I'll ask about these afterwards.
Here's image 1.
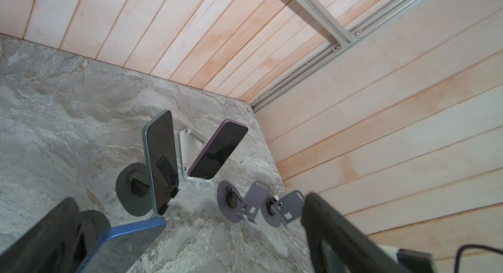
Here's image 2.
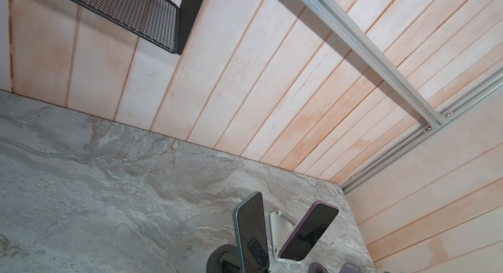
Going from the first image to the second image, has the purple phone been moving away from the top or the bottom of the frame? The top.
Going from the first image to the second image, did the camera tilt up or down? Up.
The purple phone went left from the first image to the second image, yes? No.
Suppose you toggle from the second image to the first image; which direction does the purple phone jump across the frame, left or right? Left.
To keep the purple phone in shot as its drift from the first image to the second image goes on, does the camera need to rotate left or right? Right.
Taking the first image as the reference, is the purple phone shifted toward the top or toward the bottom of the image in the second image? Toward the bottom.
